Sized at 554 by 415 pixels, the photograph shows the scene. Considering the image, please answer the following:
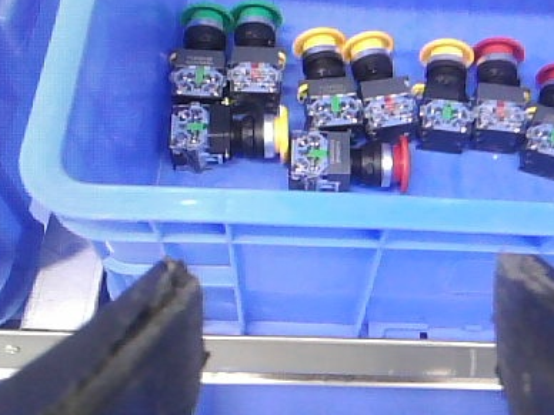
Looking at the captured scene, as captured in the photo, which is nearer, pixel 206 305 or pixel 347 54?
pixel 206 305

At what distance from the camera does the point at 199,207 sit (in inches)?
10.77

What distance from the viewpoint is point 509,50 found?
47.4 centimetres

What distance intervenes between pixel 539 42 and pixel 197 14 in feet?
0.84

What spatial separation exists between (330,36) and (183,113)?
0.12 meters

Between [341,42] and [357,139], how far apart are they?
0.236 ft

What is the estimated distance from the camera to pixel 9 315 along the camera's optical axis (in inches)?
15.63

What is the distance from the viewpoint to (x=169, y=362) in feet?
0.33

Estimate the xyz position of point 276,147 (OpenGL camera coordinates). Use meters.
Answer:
(-0.001, 0.038, -0.442)

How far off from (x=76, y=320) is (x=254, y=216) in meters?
0.17

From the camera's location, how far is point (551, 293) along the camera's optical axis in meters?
0.10

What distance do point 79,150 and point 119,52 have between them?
0.07m

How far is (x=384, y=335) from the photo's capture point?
0.39 m

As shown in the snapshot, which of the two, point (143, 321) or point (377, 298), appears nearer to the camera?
point (143, 321)

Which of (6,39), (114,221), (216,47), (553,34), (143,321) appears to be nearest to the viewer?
(143,321)

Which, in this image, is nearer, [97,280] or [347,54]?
[97,280]

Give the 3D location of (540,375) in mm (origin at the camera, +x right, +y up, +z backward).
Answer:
(35, -22, -93)

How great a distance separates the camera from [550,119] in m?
0.45

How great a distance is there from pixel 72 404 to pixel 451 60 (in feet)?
1.43

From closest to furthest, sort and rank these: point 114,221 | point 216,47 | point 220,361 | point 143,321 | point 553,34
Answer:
point 143,321, point 114,221, point 220,361, point 216,47, point 553,34

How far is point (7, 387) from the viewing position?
7.9 cm

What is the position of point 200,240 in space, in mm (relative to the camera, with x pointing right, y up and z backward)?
(-31, -13, -297)

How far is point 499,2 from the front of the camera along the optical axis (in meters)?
0.53
